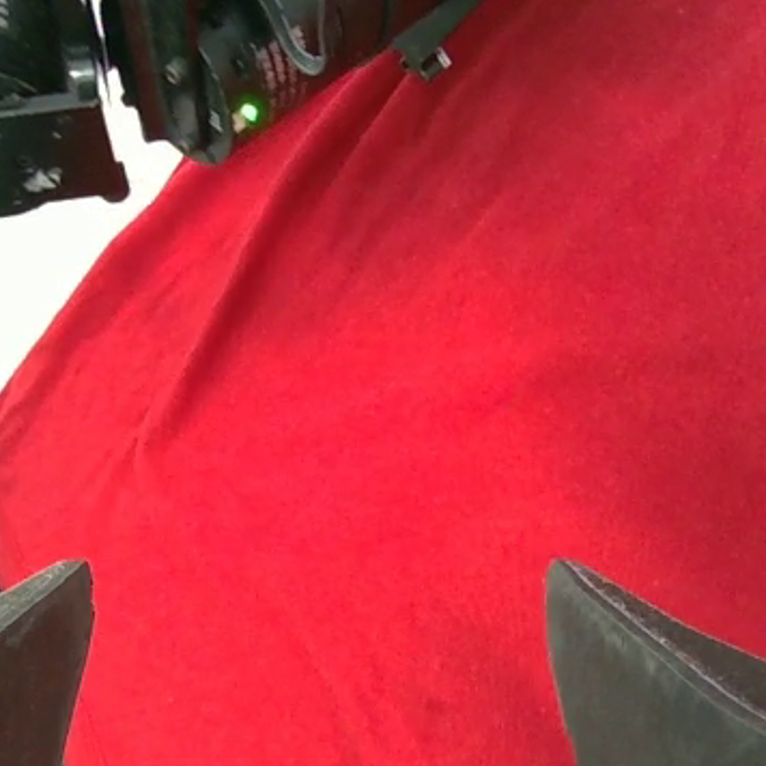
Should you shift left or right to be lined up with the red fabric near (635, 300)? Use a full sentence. The side of the gripper that the red fabric is on is the right.
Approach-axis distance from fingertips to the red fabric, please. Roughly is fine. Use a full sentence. For the fingertips to be even with the red fabric, the arm must advance 16 centimeters.
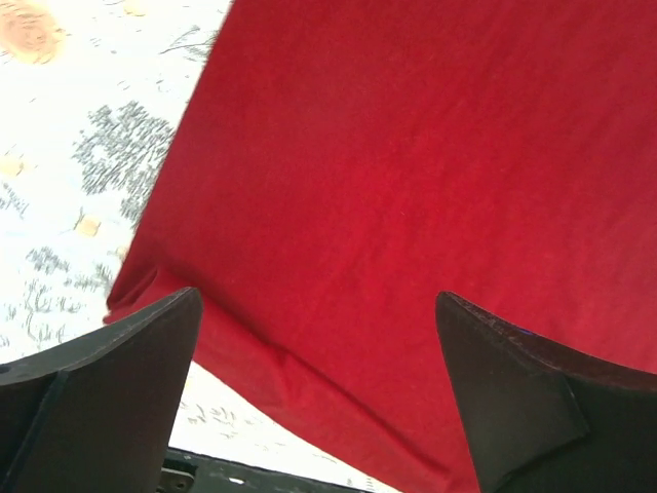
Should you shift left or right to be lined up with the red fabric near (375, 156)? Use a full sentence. The side of the gripper that the red fabric is on is the right.
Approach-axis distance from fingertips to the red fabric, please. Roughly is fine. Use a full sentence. For the fingertips to be even with the red fabric, the arm must advance 11 centimeters.
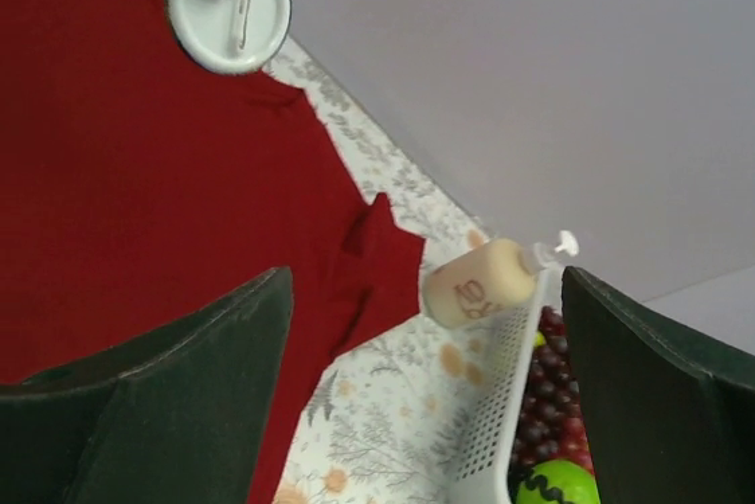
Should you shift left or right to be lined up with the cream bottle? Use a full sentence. The side of the gripper that the cream bottle is on is the right.
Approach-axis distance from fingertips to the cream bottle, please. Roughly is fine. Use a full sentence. For the fingertips to be even with the cream bottle, the arm must advance 23 centimeters.
